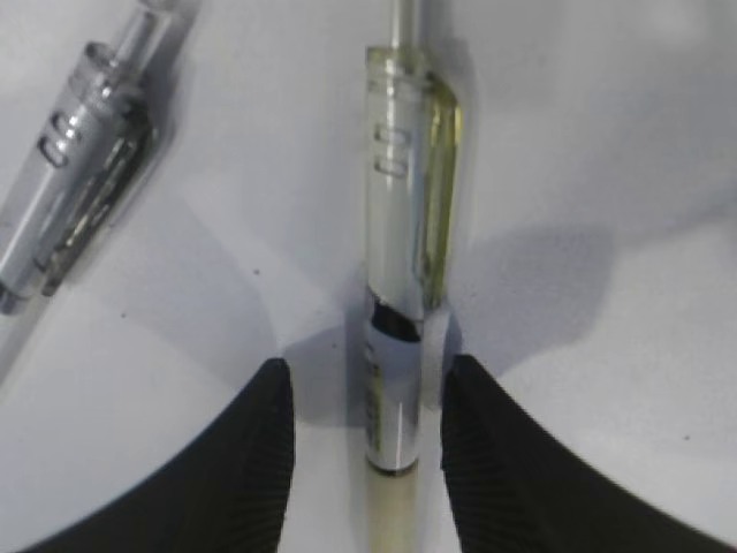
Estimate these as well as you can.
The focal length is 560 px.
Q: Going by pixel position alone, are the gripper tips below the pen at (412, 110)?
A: yes
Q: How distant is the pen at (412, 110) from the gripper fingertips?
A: 2.3 inches
